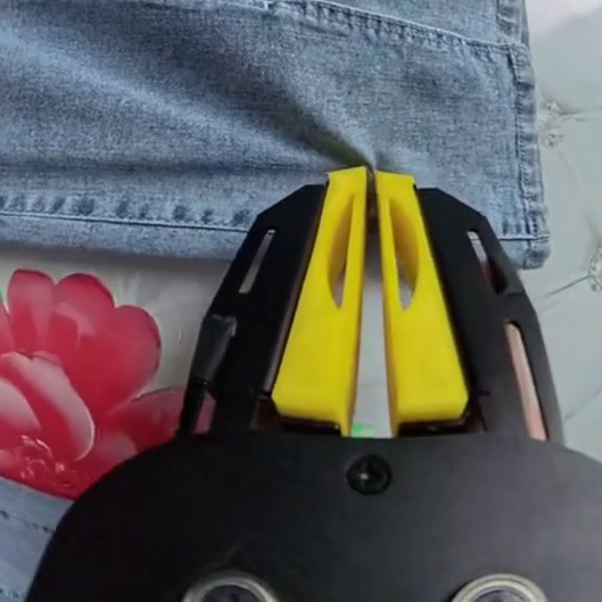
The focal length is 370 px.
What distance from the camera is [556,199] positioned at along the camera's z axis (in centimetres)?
19.6

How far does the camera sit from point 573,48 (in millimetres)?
173

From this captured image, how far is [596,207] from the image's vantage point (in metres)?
0.205

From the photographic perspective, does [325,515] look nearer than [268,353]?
Yes

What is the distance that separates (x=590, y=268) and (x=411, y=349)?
0.763 ft

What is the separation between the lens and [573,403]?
24.1 cm

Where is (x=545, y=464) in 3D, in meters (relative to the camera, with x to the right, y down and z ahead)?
(0.035, 0.028, 0.048)

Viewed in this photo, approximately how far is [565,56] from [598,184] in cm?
9.7

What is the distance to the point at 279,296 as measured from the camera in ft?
0.275

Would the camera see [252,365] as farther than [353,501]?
Yes

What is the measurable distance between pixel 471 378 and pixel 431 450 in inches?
0.76

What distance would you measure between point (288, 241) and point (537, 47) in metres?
0.223

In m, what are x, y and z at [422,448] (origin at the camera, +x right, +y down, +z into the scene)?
(0.017, 0.023, 0.054)

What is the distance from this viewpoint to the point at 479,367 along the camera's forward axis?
0.217ft

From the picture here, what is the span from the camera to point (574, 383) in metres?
0.237

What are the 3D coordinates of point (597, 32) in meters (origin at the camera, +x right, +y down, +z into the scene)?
(0.229, -0.191, 0.172)

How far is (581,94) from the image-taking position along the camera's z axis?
0.182 meters

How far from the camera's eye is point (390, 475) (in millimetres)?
53

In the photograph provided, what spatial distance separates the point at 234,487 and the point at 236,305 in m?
0.041

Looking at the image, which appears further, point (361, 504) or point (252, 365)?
point (252, 365)
